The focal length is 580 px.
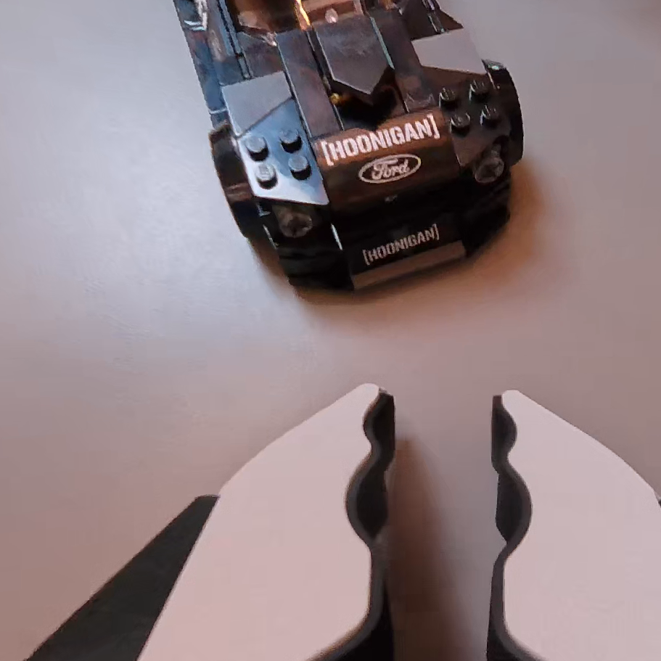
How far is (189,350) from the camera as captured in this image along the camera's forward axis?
16.7 cm

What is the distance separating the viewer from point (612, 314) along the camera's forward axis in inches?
6.07

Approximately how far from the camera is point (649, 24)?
0.195 m

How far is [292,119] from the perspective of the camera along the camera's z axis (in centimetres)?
15.7

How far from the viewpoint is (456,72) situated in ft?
0.519

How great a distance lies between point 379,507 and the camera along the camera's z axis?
0.338 ft
